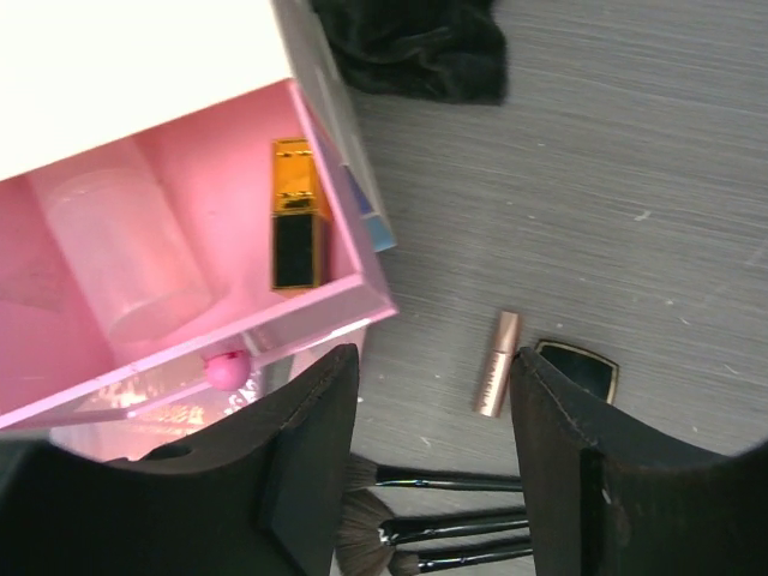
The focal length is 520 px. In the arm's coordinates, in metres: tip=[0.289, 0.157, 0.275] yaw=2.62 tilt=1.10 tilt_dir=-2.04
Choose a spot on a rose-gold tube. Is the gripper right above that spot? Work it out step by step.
Rose-gold tube: at (491, 390)
Where the gripper would land: (469, 393)
Error right in the image: about 0.017 m
Error up in the image: about 0.003 m
Image right, in the arm's axes = (cos(yaw), sin(yaw)) = (cos(2.62), sin(2.62)) = (-0.867, 0.498)
Image up, in the arm's axes = (-sin(yaw), cos(yaw)) = (-0.498, -0.867)
Move = error right * image right + error up * image up = 0.017 * (-0.867, 0.498) + 0.003 * (-0.498, -0.867) = (-0.016, 0.006) m
Target = tip + move = (0.289, 0.157) + (-0.016, 0.006) = (0.273, 0.163) m
Length of the move = sqrt((-0.016)^2 + 0.006^2) = 0.017 m
Lined up (within 0.02 m)? 0.017 < 0.02, so yes
